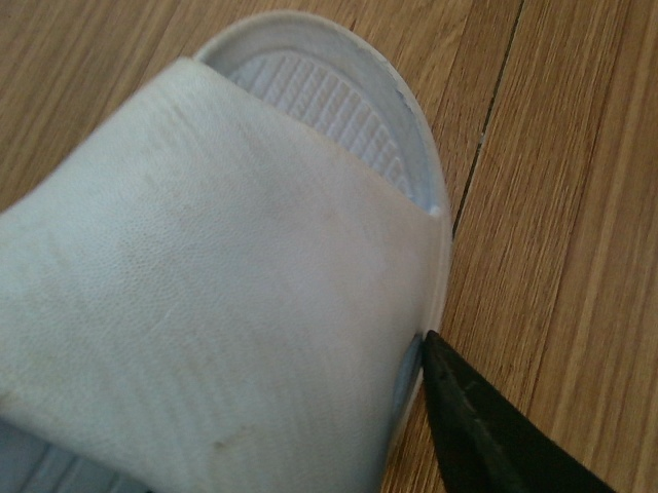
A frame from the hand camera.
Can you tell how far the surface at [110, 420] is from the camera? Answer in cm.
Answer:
I'd say 6.1cm.
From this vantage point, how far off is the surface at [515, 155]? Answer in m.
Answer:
Roughly 0.133m.
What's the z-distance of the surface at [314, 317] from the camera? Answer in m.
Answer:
Roughly 0.075m from the viewpoint.
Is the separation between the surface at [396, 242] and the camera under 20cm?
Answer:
yes
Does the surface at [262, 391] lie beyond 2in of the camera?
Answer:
yes
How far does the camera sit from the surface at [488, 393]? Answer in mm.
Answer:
The depth is 76mm.
